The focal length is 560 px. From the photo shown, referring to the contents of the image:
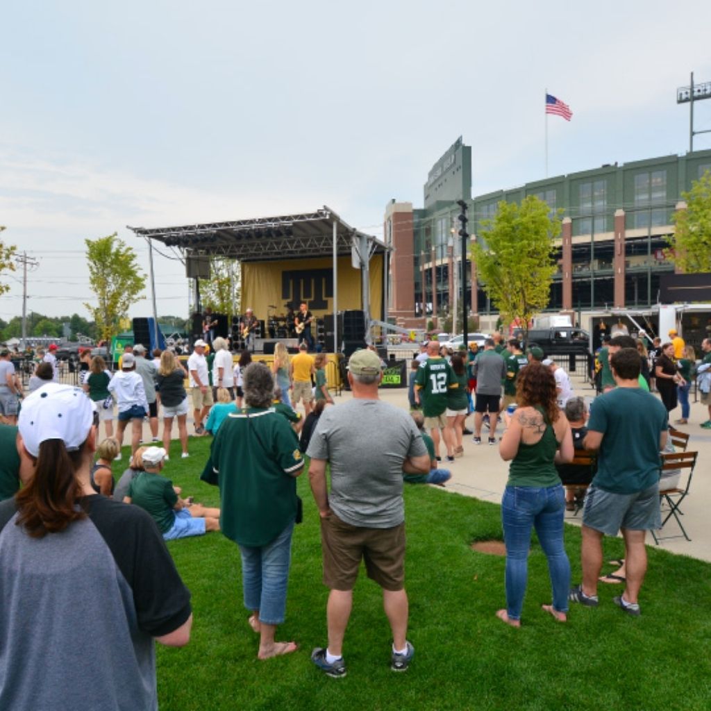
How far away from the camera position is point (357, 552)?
3.10m

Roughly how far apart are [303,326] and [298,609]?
16.5 meters

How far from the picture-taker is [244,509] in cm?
326

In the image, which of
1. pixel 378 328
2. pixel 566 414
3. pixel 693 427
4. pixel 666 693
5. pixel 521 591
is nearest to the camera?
pixel 666 693

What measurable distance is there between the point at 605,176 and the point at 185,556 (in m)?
56.0

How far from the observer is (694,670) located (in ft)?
10.5

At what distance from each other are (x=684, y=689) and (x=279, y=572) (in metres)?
2.31

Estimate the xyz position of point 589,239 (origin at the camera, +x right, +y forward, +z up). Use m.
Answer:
(21.99, 52.81, 10.91)

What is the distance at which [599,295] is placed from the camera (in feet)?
176

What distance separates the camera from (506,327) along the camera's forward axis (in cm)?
3816

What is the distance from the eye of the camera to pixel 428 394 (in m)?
7.74

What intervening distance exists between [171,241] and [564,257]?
4107 cm

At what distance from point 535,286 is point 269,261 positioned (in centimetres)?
1286

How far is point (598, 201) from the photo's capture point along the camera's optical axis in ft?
171

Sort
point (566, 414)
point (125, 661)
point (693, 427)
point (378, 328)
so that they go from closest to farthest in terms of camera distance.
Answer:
point (125, 661) < point (566, 414) < point (693, 427) < point (378, 328)

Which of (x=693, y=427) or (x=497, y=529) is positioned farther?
(x=693, y=427)

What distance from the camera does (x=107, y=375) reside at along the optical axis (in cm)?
898

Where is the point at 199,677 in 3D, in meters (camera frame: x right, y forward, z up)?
(-0.89, 3.23, -1.85)

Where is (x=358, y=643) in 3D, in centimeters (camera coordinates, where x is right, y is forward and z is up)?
(2, 354, -181)

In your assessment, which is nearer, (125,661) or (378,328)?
(125,661)

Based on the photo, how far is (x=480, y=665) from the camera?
10.8 ft

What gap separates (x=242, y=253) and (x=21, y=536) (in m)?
25.4
